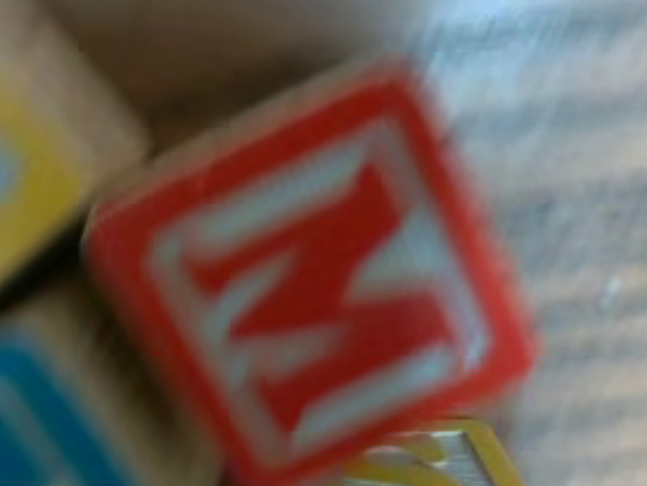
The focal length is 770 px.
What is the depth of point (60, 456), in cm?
6.7
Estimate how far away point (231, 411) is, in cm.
6.7
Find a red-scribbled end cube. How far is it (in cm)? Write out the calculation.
Location: (295, 257)
Opposite edges: (158, 360), (476, 201)
Span in the image = √((476 - 158)² + (360 - 201)²) = 356 px
Actual span ≈ 3.0 cm
Distance = focal length × actual span / span in the image = 770 × 3.0 / 356 = 6.5 cm
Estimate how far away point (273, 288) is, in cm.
6.5
